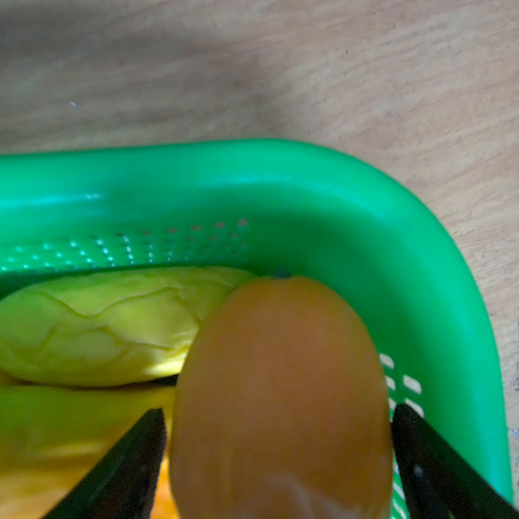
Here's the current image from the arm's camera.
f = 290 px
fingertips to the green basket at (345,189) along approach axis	2 centimeters
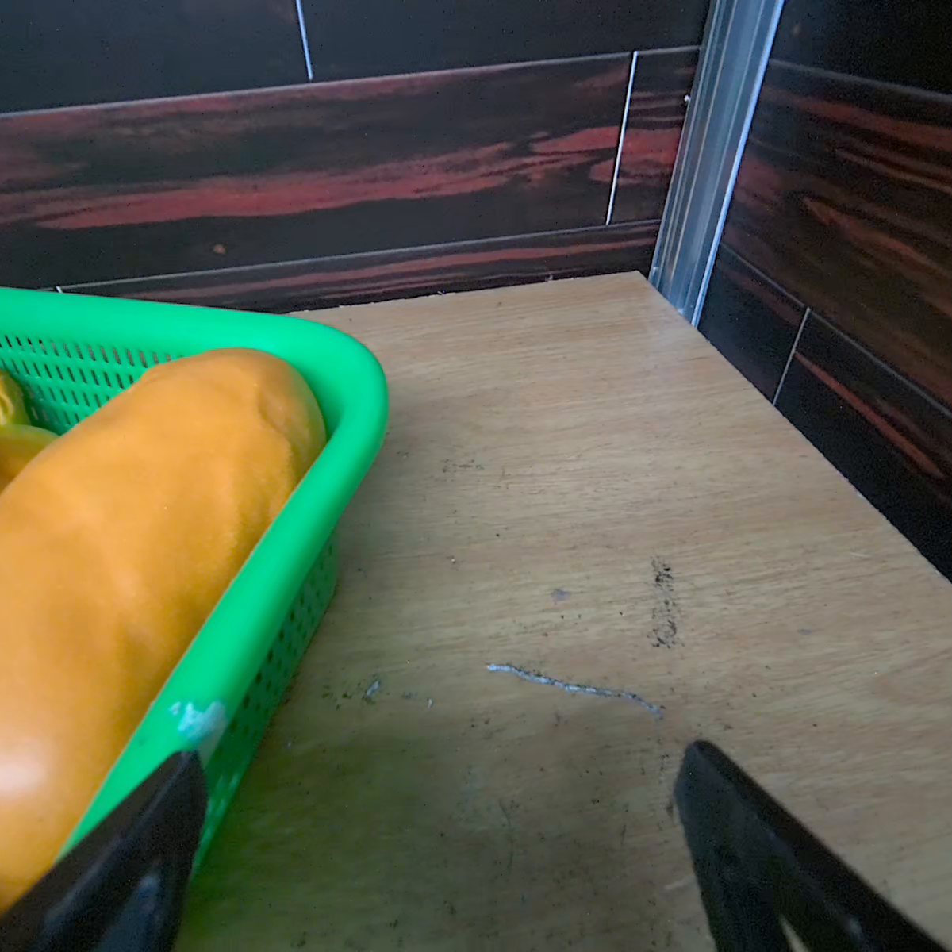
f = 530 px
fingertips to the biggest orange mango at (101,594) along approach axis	4 centimeters
